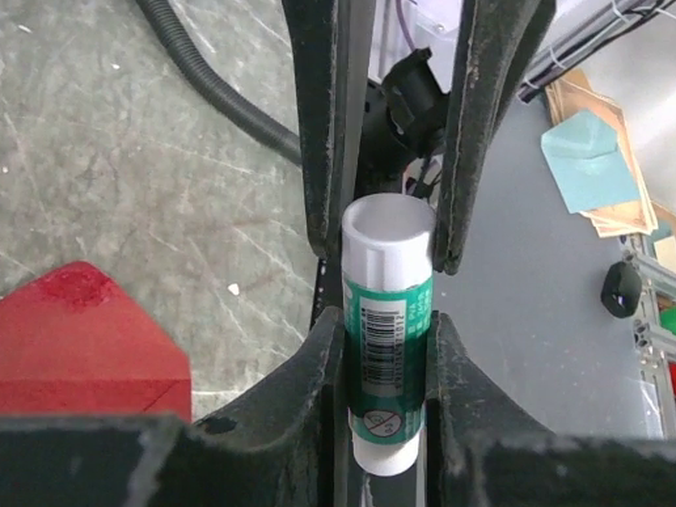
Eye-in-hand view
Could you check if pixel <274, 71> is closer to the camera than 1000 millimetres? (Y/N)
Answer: Y
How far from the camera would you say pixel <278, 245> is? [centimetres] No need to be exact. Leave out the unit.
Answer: 53
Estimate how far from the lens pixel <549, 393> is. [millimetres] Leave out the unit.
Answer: 634
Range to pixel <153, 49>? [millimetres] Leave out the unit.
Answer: 543
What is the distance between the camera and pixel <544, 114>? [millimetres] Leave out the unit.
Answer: 864
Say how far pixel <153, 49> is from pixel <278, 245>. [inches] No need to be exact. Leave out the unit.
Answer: 8
